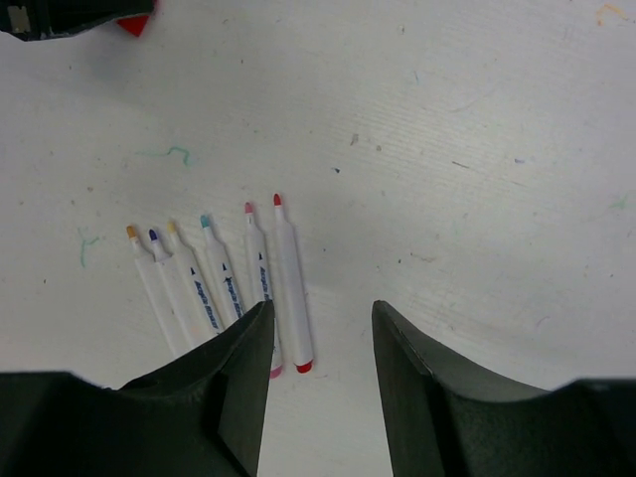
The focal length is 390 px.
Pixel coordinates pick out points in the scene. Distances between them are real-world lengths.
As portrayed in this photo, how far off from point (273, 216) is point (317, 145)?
50 mm

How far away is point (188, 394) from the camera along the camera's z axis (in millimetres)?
66

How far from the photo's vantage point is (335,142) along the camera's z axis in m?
0.230

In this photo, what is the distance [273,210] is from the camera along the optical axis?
0.240 metres

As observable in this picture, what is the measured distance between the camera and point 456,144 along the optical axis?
224 millimetres

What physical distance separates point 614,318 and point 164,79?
12.05 inches

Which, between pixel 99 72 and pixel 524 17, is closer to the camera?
pixel 524 17

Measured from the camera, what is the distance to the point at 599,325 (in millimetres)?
233

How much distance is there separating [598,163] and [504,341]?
11.6 cm

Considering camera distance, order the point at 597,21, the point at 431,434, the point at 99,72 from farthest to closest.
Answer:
1. the point at 99,72
2. the point at 597,21
3. the point at 431,434

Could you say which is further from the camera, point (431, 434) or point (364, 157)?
point (364, 157)

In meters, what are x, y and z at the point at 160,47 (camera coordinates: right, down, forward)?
(-0.099, -0.118, 0.231)

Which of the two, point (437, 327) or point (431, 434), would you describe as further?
point (437, 327)

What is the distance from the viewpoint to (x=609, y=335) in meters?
0.233

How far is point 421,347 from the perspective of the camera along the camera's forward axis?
95 millimetres

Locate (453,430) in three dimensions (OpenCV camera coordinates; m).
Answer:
(0.020, 0.029, 0.061)

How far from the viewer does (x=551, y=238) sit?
22.7cm

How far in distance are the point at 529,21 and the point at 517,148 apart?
6.8cm

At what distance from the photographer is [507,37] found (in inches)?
8.37

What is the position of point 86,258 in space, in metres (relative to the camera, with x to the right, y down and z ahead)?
(-0.159, 0.009, 0.257)

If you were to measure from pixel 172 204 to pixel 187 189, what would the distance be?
1.4 centimetres

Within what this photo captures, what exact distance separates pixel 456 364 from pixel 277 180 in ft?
0.579

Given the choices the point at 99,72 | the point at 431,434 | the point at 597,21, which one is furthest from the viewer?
the point at 99,72
